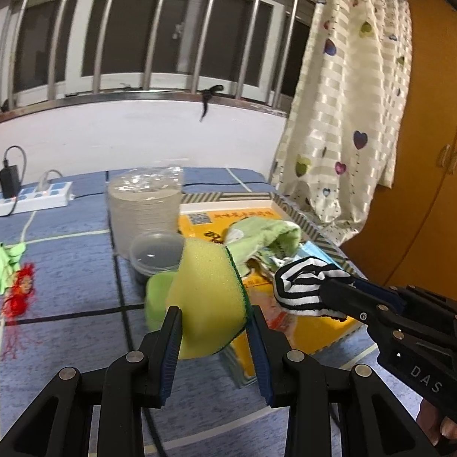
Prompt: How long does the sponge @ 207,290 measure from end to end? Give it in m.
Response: about 0.061 metres

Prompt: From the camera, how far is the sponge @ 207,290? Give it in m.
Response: about 0.105 metres

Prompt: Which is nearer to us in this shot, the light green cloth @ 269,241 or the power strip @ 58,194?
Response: the light green cloth

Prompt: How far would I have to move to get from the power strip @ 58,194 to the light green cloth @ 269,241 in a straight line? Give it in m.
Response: about 0.413 metres

